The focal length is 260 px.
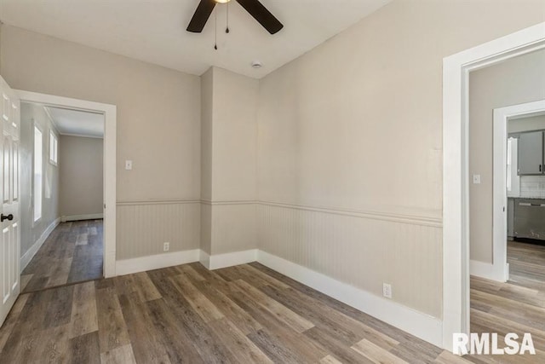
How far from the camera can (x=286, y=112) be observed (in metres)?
3.29

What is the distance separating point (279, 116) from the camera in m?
3.40

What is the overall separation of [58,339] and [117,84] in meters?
2.70

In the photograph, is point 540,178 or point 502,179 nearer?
point 502,179

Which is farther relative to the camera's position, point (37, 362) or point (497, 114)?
point (497, 114)

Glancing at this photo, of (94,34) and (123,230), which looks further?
(123,230)

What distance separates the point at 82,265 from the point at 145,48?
298cm

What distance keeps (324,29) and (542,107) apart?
2.68m

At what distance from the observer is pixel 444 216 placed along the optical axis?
1.83 meters

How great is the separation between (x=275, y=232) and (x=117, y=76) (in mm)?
2789

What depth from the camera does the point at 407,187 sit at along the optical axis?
205 cm

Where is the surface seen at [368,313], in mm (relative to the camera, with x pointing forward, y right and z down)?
(2279, 848, 1161)

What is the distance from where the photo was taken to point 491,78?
3244 mm

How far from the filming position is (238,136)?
3637 millimetres

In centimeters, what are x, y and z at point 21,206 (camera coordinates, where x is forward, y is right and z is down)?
(338, -329, 32)

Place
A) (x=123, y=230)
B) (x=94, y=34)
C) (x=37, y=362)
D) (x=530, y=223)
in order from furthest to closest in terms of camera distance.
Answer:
(x=530, y=223) → (x=123, y=230) → (x=94, y=34) → (x=37, y=362)

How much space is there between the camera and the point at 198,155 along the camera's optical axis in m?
3.77

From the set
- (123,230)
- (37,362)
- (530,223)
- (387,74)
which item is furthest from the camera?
(530,223)

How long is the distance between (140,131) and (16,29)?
1.45 meters

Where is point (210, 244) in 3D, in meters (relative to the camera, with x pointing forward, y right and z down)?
(3.43, -0.82, 0.83)

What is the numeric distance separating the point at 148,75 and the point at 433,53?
10.5 feet

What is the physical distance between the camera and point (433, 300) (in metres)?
1.90

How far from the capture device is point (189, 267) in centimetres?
350
